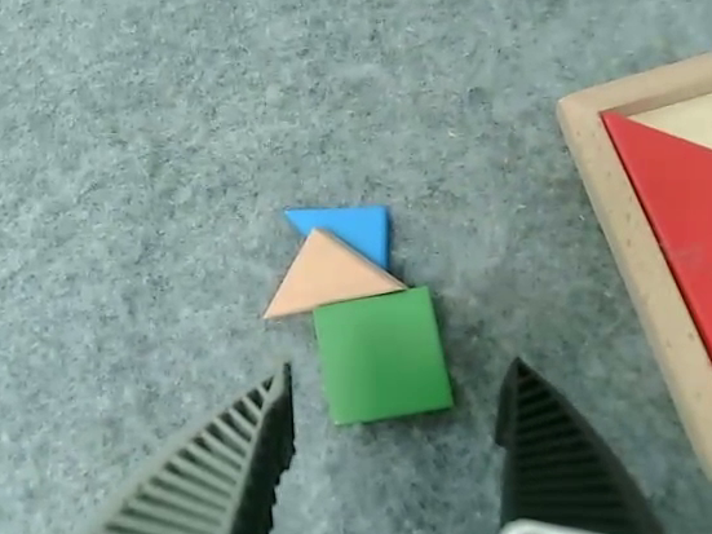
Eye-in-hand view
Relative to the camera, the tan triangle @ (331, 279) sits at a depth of 0.158m.
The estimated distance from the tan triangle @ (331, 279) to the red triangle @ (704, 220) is 0.100m.
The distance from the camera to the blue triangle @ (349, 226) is 0.171m.
